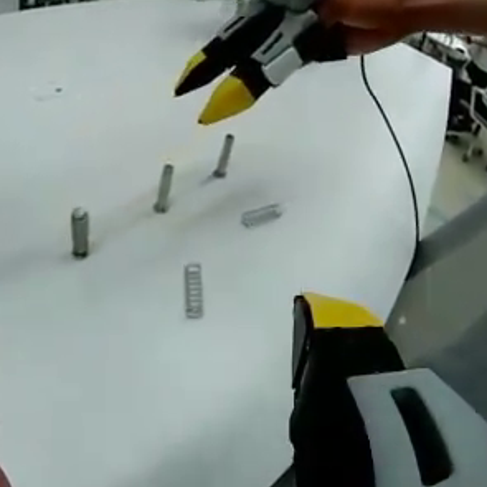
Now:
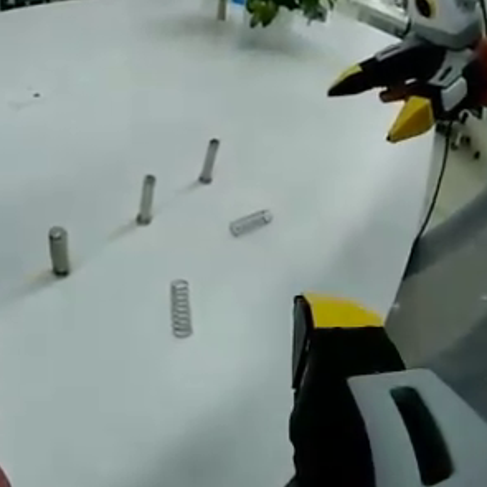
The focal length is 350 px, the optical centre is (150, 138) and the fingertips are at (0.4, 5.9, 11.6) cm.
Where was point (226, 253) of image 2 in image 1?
[239, 243]
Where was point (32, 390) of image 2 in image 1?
[46, 371]
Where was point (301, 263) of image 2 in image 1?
[309, 255]
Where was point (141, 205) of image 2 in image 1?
[158, 194]
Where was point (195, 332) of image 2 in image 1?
[207, 314]
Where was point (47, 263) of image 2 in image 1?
[67, 244]
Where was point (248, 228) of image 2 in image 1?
[259, 220]
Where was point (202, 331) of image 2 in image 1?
[214, 314]
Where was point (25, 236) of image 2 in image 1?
[46, 218]
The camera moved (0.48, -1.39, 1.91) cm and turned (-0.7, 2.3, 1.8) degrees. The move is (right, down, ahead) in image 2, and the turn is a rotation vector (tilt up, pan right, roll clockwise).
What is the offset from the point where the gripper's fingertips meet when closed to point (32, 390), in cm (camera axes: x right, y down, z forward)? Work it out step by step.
Match in image 1: (46, 371)
Lens distortion: too large to triangulate
Depth by eye ≈ 19.9 cm
Right of the camera ≈ -8.7 cm
Down from the camera ≈ 18.7 cm
Offset = (right, down, depth) − fingertips = (-8.7, 18.7, 19.9) − (0.4, 5.9, 11.6) = (-9.1, 12.8, 8.3) cm
Between the fingers? no
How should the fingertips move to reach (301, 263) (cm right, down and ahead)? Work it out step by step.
Match in image 1: (309, 255)
Lens distortion: too large to triangulate
Depth by eye ≈ 32.1 cm
Right of the camera ≈ 15.6 cm
Down from the camera ≈ 12.9 cm
Offset = (right, down, depth) − fingertips = (15.6, 12.9, 32.1) − (0.4, 5.9, 11.6) = (15.2, 7.0, 20.5) cm
Between the fingers? no
